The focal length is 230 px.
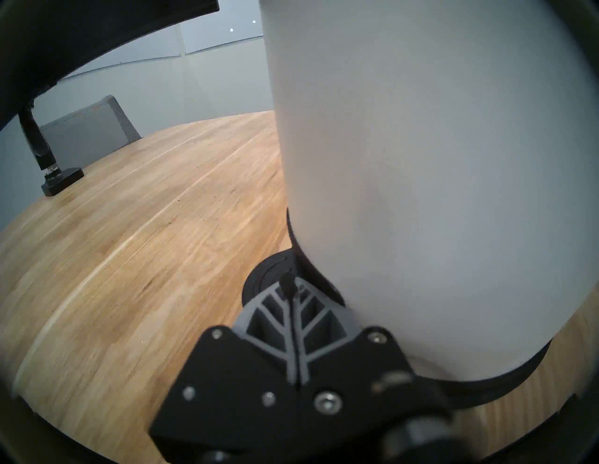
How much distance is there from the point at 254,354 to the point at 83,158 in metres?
1.180

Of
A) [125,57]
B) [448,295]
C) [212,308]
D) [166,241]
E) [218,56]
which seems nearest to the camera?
[448,295]

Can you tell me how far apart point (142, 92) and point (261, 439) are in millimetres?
2888

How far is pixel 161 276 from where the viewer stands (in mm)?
167

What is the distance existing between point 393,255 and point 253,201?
0.653 ft

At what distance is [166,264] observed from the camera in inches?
7.00

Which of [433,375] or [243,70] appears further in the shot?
[243,70]

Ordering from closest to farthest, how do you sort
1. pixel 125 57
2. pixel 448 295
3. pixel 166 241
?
pixel 448 295 < pixel 166 241 < pixel 125 57

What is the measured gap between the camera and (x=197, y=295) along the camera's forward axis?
0.148 metres

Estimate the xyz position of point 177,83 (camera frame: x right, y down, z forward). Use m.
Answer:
(-1.368, -1.657, 2.376)

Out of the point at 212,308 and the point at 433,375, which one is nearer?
the point at 433,375

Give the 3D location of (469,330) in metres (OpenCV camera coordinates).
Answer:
(0.054, 0.032, 0.062)

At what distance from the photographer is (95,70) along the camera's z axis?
154.2 centimetres

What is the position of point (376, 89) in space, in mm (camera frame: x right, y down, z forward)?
(19, -32, 50)

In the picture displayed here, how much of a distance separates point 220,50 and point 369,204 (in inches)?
121.33

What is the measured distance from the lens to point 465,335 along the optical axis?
63mm

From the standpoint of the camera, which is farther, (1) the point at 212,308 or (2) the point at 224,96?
(2) the point at 224,96

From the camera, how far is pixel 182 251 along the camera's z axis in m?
0.190

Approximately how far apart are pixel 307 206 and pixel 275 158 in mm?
282

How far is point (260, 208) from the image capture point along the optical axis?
23.3 cm

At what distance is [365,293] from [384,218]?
31 millimetres

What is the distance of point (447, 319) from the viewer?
0.209 ft

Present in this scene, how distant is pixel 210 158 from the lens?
1.293 ft
